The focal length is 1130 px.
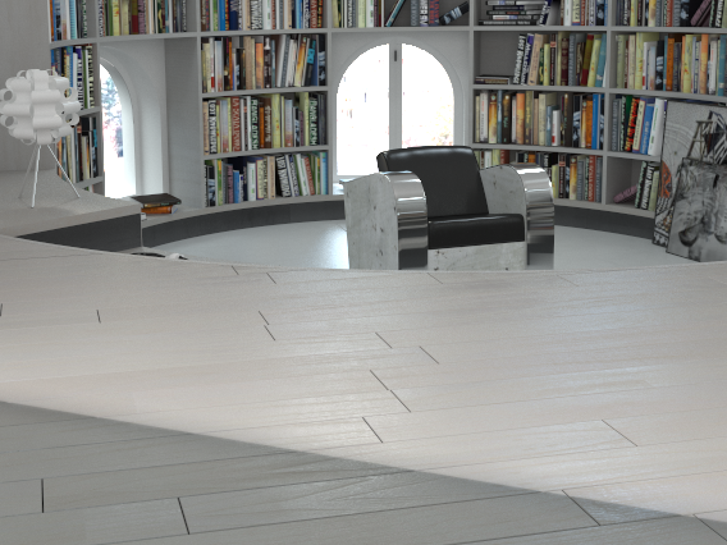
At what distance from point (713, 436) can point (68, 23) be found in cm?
464

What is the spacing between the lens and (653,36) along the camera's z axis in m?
6.95

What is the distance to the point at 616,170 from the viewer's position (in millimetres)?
7240

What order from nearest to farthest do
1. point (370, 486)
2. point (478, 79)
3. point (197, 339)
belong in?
point (370, 486)
point (197, 339)
point (478, 79)

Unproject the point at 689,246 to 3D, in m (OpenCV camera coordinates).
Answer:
(1.83, -0.15, 6.51)

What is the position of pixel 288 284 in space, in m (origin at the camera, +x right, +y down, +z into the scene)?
(-0.21, 0.03, 3.17)

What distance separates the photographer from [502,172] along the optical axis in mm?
5648

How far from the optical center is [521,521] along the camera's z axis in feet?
5.82

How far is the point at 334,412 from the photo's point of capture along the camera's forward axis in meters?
2.21

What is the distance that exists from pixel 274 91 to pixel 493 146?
1.49 metres

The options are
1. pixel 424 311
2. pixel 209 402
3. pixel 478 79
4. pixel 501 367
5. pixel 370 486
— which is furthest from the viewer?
pixel 478 79

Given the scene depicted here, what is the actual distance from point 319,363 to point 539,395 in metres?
0.49

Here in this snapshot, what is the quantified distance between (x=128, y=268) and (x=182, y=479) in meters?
1.55

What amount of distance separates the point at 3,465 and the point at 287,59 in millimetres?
5621

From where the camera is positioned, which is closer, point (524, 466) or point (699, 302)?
point (524, 466)

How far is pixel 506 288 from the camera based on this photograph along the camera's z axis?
3.13 meters

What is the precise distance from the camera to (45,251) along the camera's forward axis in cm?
358

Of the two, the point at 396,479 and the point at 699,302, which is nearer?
the point at 396,479

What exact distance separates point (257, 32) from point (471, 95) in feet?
4.81

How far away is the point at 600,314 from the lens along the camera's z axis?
2.89m

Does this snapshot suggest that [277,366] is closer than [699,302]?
Yes

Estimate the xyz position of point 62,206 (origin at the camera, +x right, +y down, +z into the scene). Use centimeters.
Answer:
(-117, -25, 435)

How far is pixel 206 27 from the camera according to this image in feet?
23.0
